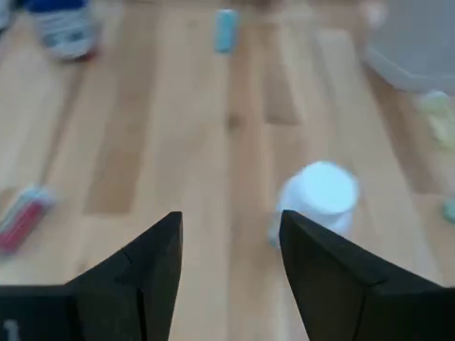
Along the line the hand is pointing, how far ahead of the fingertips does the white cap @ column 329, row 185 lie? Round it.
approx. 0.09 meters

how much do we shift the wrist sideways to center the fingers on the white cap @ column 329, row 185
Round it.
right by 0.07 meters

